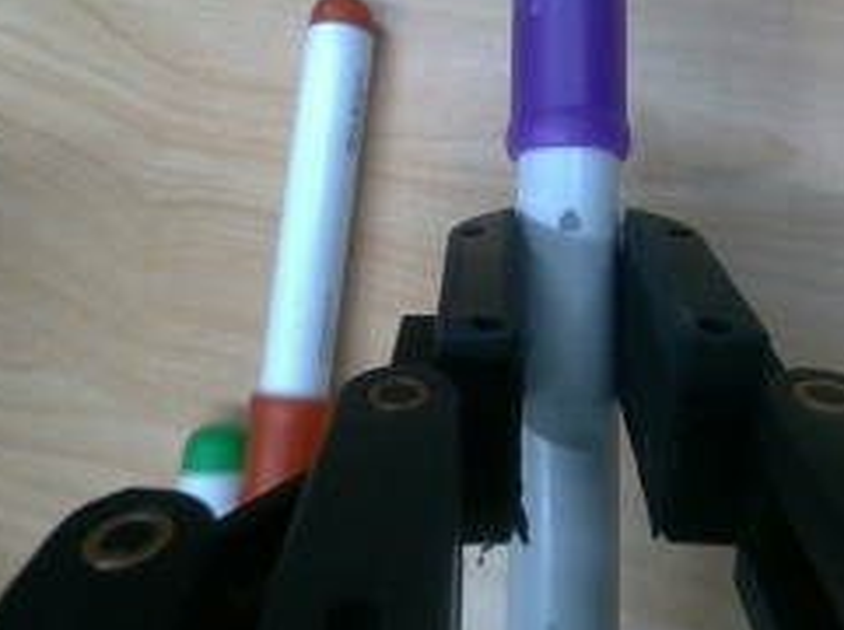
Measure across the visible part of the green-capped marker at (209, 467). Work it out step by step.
True size ≈ 1.2 cm
Opposite edges: (184, 462), (239, 473)
Apparent size = sqrt((239 - 184)^2 + (473 - 462)^2) = 56 px
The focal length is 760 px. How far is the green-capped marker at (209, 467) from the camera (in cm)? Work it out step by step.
Depth = focal length * true size / apparent size = 760 * 1.2 / 56 = 16.3 cm
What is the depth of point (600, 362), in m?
0.095
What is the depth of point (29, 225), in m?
0.199
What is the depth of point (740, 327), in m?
0.076
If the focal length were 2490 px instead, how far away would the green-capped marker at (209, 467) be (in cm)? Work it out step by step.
Depth = focal length * true size / apparent size = 2490 * 1.2 / 56 = 53.4 cm
